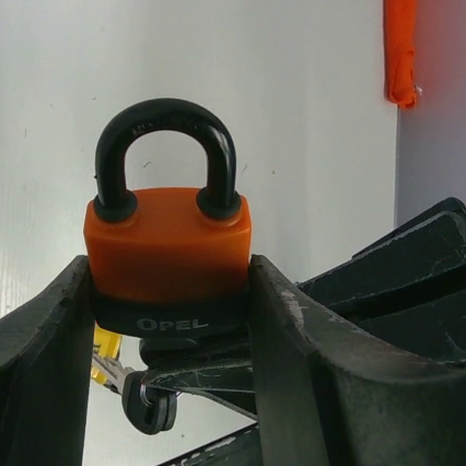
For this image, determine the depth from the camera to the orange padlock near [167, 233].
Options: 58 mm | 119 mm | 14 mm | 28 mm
119 mm
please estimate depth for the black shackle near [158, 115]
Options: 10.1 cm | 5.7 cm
10.1 cm
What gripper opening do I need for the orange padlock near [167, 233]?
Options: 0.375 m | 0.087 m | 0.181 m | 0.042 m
0.042 m
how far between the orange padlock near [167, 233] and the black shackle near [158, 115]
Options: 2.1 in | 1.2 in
1.2 in
